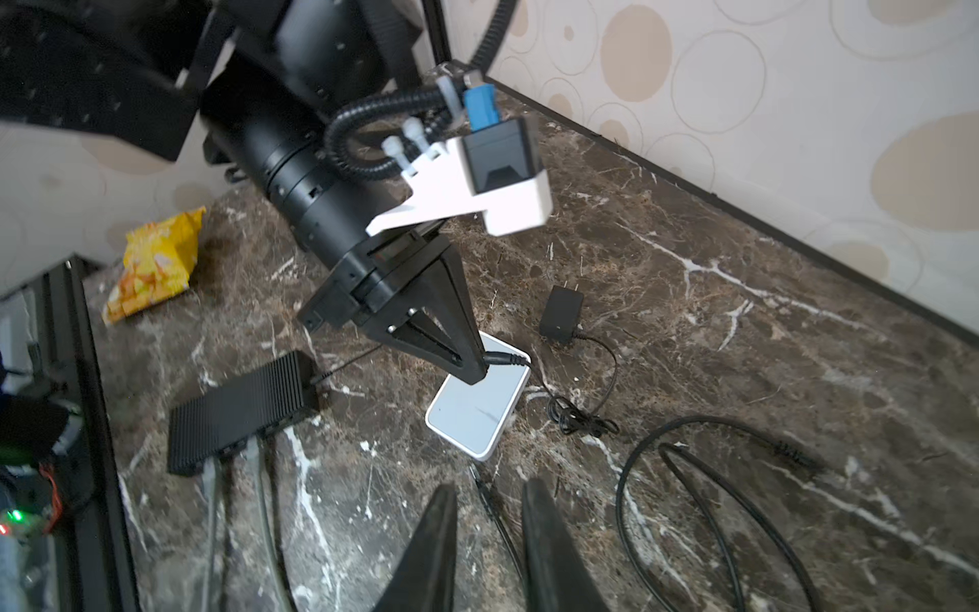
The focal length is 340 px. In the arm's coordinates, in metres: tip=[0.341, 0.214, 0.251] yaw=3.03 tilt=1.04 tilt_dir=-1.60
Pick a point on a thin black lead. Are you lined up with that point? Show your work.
Thin black lead: pixel (497, 524)
Spot straight below the gripper: (525, 525)
Offset right in the picture ≈ -0.022 m
Offset up in the picture ≈ 0.001 m
Picture right, in the arm's axes = (cos(yaw), sin(yaw)) = (cos(3.03), sin(3.03)) = (-0.994, 0.111)
Picture up, in the arm's axes = (-sin(yaw), cos(yaw)) = (-0.111, -0.994)
Move = offset right * picture right + offset up * picture up = -0.022 * (-0.994, 0.111) + 0.001 * (-0.111, -0.994) = (0.022, -0.003) m
Target = tip + move = (0.341, 0.214) + (0.022, -0.003) = (0.363, 0.211) m
Distance to move = sqrt(0.022^2 + (-0.003)^2) = 0.022 m
Lined up (within 0.02 m)? 0.022 >= 0.02, so no
